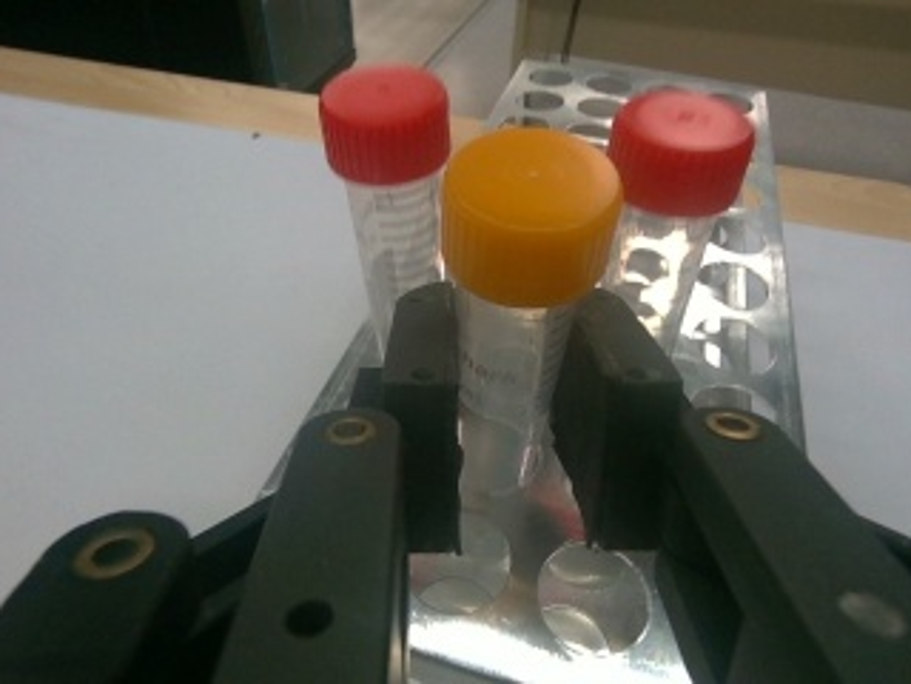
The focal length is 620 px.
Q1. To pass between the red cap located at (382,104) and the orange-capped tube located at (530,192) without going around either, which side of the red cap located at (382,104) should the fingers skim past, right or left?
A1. right

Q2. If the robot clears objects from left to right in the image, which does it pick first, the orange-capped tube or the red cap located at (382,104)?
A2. the red cap

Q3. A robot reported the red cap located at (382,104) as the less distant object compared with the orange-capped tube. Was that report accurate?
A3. no

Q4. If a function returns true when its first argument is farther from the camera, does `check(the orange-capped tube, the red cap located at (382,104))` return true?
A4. no

